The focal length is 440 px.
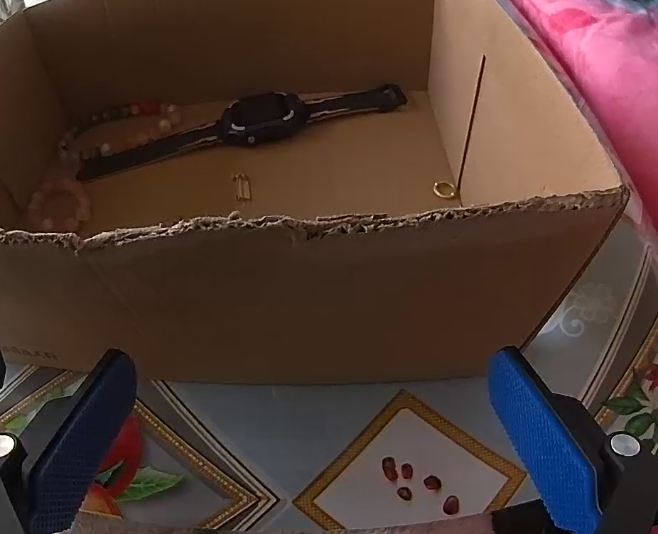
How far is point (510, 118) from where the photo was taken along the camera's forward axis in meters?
0.157

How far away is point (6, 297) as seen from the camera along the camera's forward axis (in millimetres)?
120

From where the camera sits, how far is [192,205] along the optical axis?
247 millimetres

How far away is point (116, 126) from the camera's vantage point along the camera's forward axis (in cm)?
29.5

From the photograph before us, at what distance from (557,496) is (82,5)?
34.9cm

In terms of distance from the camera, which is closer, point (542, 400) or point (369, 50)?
point (542, 400)

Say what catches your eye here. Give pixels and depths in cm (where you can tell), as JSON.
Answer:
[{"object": "pink bead bracelet", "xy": [61, 201]}, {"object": "black watch", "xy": [263, 119], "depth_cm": 26.7}, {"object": "open cardboard box", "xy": [232, 307]}, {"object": "small gold clip", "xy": [242, 187], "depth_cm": 25.3}, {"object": "gold ring", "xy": [445, 188]}, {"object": "multicoloured bead necklace", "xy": [118, 123]}]

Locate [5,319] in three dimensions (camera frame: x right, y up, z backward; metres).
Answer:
(-0.127, -0.023, -0.137)

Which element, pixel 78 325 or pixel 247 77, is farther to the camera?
pixel 247 77

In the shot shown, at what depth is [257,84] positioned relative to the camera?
0.960 feet

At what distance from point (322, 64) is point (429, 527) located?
28.1 cm

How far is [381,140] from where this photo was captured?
27.0cm

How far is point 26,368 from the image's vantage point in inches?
7.39

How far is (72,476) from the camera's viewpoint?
0.234ft

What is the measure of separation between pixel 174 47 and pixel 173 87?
0.034 meters

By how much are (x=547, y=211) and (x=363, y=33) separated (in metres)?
0.226

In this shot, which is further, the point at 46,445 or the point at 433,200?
the point at 433,200

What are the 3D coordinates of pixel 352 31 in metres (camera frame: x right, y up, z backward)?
(0.016, 0.156, -0.260)
